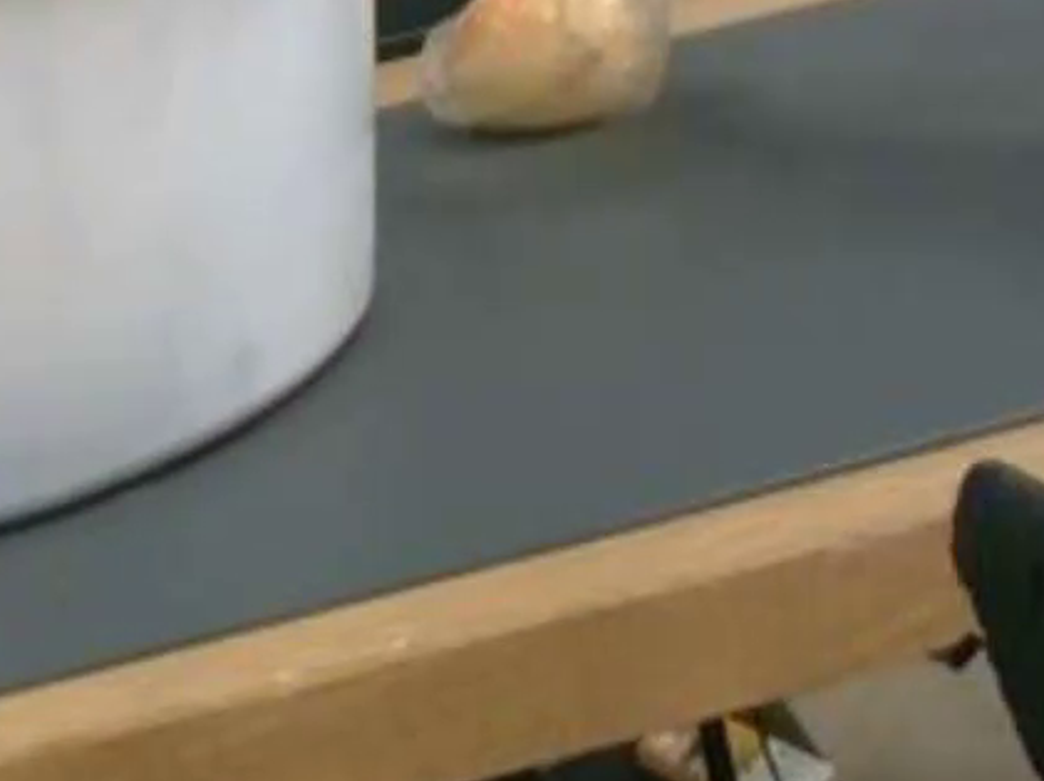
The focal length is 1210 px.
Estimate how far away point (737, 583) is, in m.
0.226
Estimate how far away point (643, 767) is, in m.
1.343
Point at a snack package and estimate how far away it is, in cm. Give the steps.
Position in the image: (556, 45)
Edge pixels: (445, 23), (664, 0)
Span in the image = sqrt((664 - 445)^2 + (23 - 0)^2) = 220 px
Physical span: about 8.5 cm
Distance = focal length * physical span / span in the image = 1210 * 8.5 / 220 = 46.8 cm
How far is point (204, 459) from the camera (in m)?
0.294
